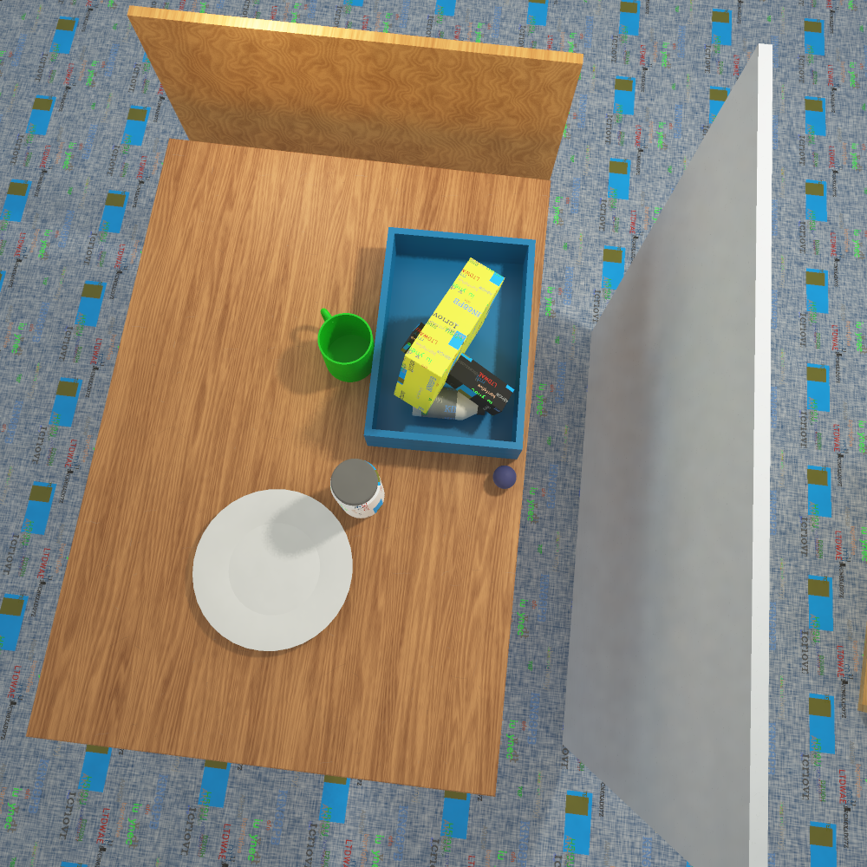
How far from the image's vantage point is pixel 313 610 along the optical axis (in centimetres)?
118.2

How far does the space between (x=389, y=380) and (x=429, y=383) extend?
0.647ft

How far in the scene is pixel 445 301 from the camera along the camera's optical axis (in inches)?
43.54

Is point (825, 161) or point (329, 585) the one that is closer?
point (329, 585)

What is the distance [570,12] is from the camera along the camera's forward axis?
236.1 cm

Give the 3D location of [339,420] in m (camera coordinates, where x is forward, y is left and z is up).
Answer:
(1.272, 0.165, 0.024)

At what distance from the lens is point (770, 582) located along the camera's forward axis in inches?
75.64

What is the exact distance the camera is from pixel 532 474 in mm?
1986

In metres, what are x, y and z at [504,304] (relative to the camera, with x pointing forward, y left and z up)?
(1.325, -0.129, 0.235)

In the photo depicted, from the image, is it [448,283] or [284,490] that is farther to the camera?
[448,283]

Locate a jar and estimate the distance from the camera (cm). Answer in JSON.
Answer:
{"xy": [357, 488], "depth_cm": 110.2}

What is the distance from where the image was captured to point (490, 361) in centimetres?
129.7

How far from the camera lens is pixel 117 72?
7.512ft

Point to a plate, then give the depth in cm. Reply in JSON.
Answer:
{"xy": [272, 570], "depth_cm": 120.4}

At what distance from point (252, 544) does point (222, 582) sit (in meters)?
0.076

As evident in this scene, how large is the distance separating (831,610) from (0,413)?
2.303 m

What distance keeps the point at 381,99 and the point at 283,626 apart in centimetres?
95.2

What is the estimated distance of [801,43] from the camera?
2339mm

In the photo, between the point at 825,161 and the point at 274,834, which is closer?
the point at 274,834
